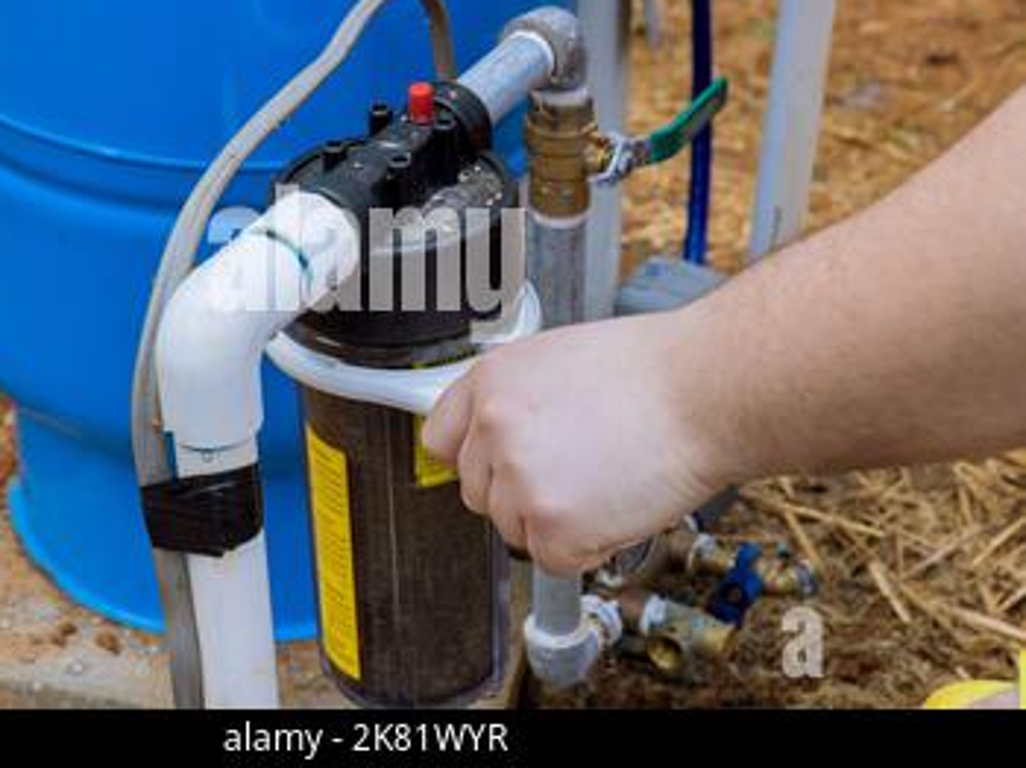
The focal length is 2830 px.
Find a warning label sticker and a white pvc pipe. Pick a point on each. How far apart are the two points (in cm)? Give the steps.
Warning label sticker: pixel (335, 555), depth ~ 153.7 cm
White pvc pipe: pixel (233, 411), depth ~ 131.3 cm
Gap in the image plane ~ 9.8 cm
Depth gap = 153.7 - 131.3 = 22.4 cm
Total distance = sqrt(gap in the image plane**2 + depth gap**2) = sqrt(9.8**2 + 22.4**2) = 24.4 cm
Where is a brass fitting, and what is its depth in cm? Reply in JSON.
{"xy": [561, 150], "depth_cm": 151.4}
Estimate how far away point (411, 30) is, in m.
1.620
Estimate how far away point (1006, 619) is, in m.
1.959
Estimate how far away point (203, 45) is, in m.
1.598
